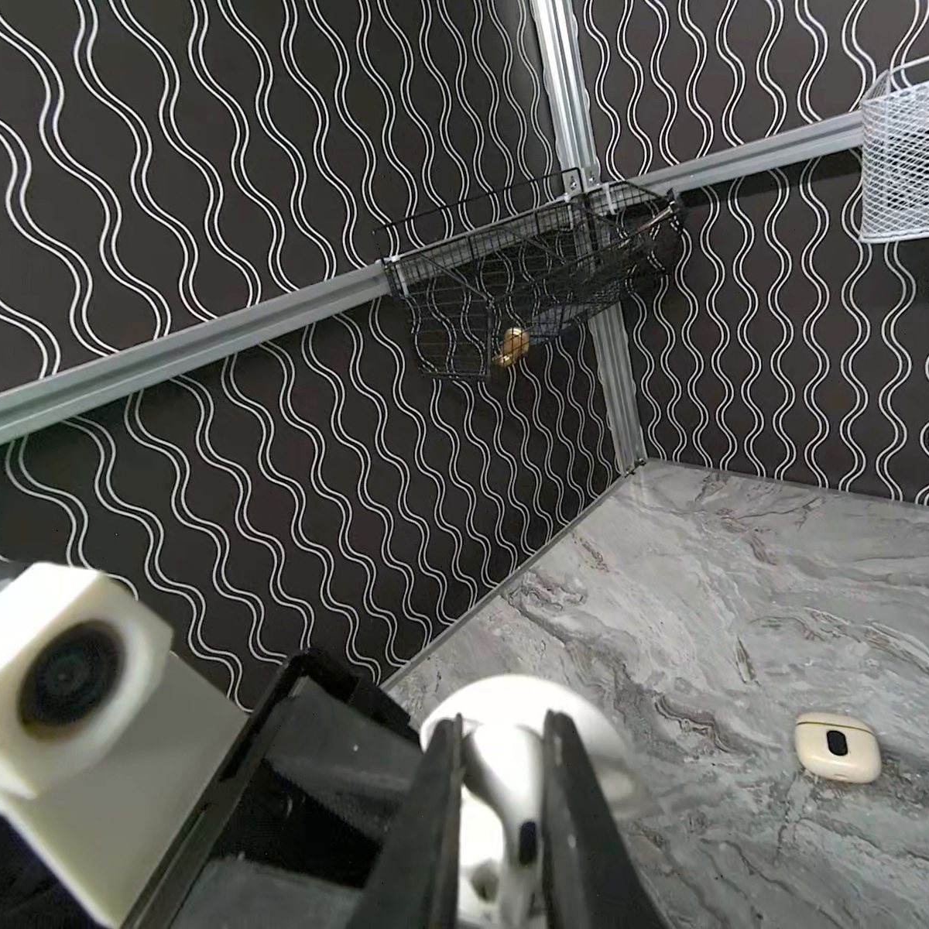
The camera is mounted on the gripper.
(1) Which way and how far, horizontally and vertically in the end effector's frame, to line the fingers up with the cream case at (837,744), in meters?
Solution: right by 0.248 meters; down by 0.262 meters
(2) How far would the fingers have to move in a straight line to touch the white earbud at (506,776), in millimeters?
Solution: approx. 18 millimeters
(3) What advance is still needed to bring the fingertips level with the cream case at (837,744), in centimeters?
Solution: approx. 18.3 centimeters
